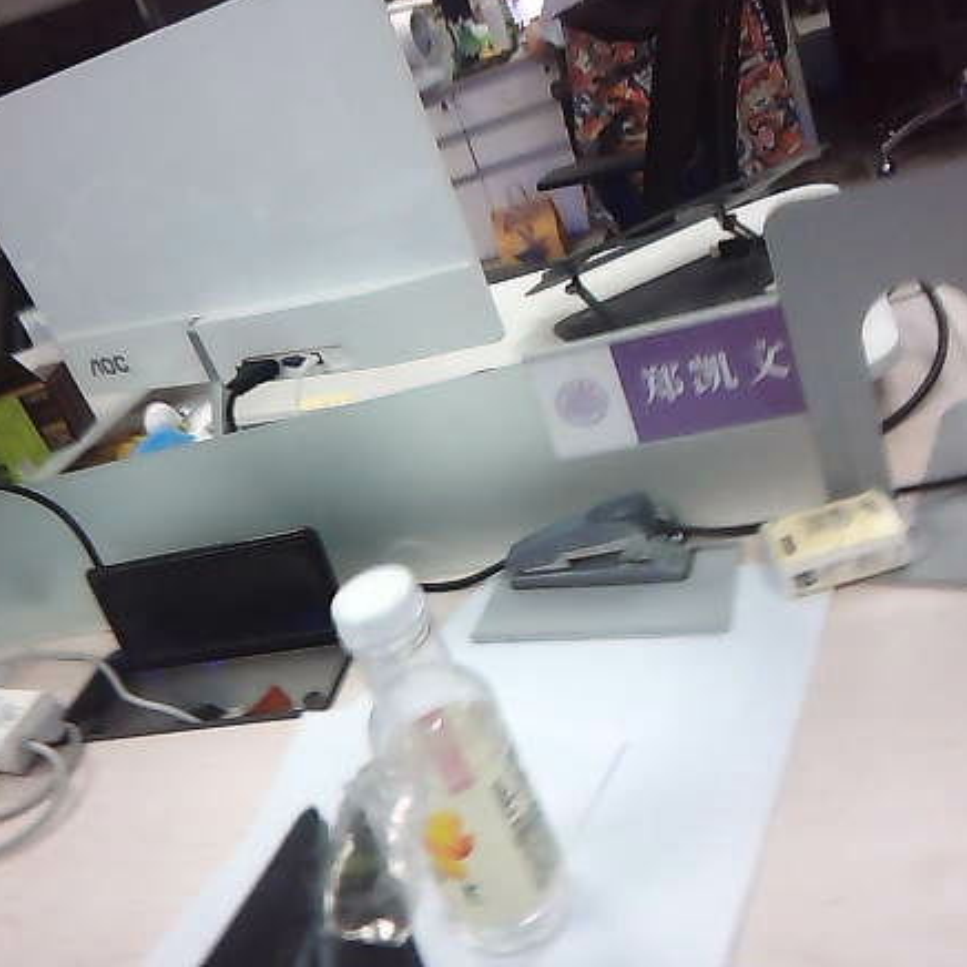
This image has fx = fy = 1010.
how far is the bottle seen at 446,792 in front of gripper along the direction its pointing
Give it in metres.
0.239 metres
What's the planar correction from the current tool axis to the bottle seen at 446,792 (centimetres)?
right by 1.4 centimetres; down by 29.2 centimetres
